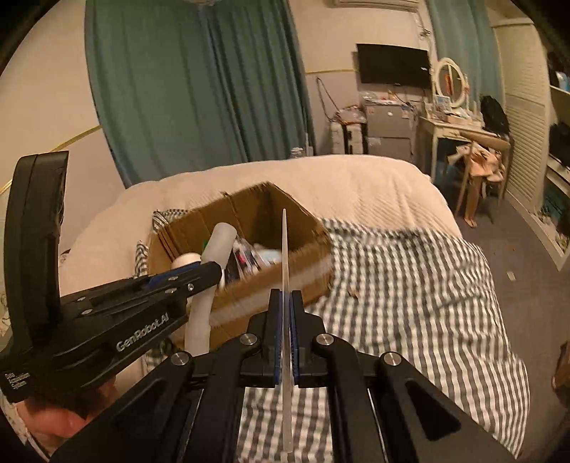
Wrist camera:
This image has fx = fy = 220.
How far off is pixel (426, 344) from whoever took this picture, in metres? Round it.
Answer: It's 0.26 metres away.
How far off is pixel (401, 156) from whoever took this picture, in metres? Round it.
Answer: It's 1.70 metres away.
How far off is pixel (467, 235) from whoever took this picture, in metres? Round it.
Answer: It's 1.23 metres away.
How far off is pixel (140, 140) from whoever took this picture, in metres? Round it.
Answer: It's 1.11 metres away.
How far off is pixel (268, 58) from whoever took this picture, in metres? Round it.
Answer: It's 1.72 metres away.
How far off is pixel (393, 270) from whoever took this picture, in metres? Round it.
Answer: It's 0.39 metres away.
